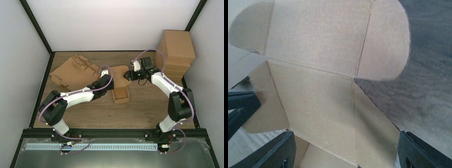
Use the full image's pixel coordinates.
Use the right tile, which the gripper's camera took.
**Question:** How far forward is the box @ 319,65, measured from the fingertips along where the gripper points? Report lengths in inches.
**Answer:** ~2.0 inches

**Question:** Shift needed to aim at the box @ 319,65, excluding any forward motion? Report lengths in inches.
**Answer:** left 0.8 inches / up 1.1 inches

